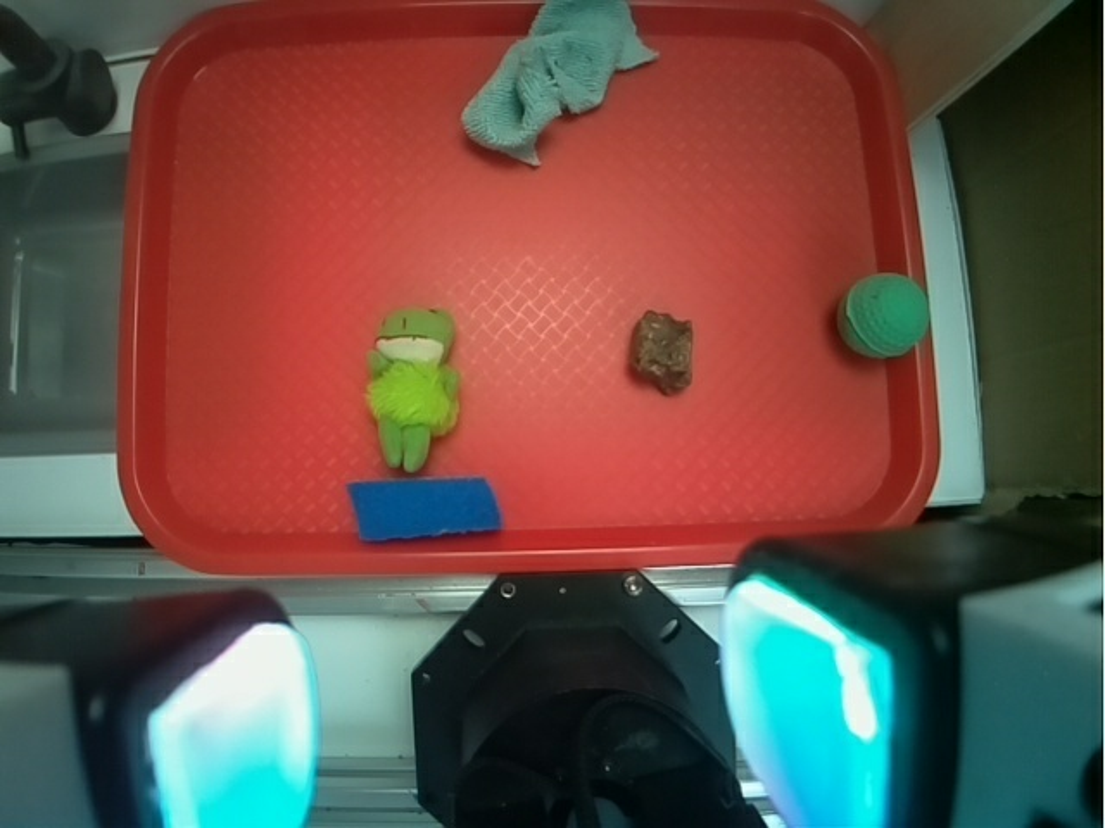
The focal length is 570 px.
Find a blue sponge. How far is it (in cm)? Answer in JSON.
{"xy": [425, 509], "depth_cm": 27.2}
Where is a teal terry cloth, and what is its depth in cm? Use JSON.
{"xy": [553, 73], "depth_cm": 28.9}
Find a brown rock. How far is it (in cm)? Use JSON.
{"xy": [663, 349], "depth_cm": 27.0}
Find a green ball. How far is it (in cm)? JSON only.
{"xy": [883, 316], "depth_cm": 26.2}
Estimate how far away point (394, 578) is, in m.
0.283
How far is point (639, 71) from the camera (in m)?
0.300
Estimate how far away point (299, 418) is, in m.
0.285
